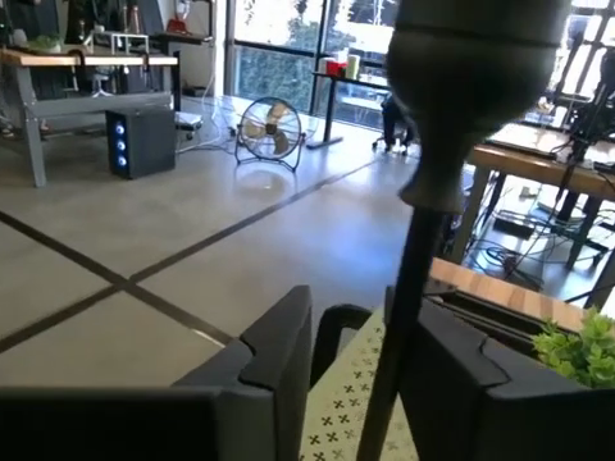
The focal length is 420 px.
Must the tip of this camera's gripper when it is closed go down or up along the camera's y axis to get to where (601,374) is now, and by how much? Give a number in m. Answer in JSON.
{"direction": "down", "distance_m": 0.095}

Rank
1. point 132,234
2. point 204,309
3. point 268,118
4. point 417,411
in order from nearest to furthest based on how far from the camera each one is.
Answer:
point 417,411 < point 204,309 < point 132,234 < point 268,118

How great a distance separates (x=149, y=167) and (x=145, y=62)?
2.677 feet

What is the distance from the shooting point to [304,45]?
472.9 cm

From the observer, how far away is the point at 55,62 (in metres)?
2.749

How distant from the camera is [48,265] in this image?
2.103 meters

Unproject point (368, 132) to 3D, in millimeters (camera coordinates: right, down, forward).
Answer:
(693, -1112, 4721)

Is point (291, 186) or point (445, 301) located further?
point (291, 186)

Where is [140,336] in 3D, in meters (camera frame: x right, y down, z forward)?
(-0.699, 0.443, 1.736)

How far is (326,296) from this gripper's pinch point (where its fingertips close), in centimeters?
207.3

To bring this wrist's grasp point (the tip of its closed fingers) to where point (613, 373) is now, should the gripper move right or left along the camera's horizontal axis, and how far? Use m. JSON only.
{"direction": "right", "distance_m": 0.234}

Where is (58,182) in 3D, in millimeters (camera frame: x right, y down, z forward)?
(-1843, -355, 3078)

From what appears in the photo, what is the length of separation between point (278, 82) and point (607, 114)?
395.3 centimetres

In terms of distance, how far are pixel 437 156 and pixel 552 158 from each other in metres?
1.803

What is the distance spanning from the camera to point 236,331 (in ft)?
6.053

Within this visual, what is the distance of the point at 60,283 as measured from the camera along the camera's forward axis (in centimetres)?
198.5

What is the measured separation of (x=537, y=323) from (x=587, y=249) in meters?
2.680

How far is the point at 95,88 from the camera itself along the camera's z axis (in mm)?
3288

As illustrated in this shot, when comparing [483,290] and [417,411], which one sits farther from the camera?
[483,290]

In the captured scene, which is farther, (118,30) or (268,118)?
(268,118)

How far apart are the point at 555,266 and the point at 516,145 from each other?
1190mm

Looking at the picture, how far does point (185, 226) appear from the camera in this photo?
2668 mm

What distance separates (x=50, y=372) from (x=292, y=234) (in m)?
1.555

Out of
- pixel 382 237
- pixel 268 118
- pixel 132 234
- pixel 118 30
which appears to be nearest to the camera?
pixel 132 234

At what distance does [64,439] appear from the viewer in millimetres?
36

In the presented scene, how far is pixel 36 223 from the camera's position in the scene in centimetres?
248.4

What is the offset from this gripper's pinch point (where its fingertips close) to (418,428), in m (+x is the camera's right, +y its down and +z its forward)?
(0.011, 0.020, -0.027)
